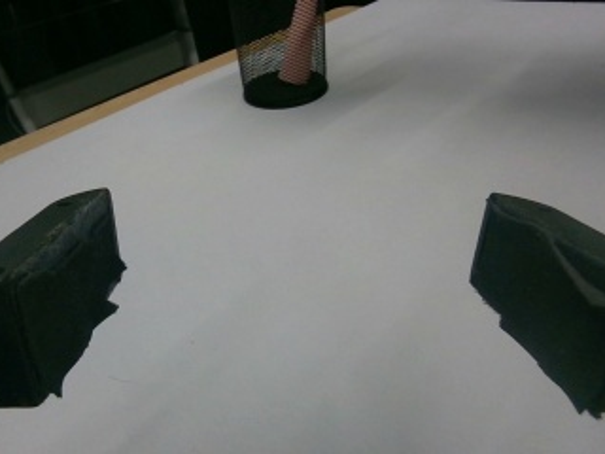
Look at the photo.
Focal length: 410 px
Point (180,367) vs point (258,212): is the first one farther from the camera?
No
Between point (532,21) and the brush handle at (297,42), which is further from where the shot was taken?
point (532,21)
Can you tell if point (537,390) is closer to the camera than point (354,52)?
Yes
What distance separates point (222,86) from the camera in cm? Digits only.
44.0
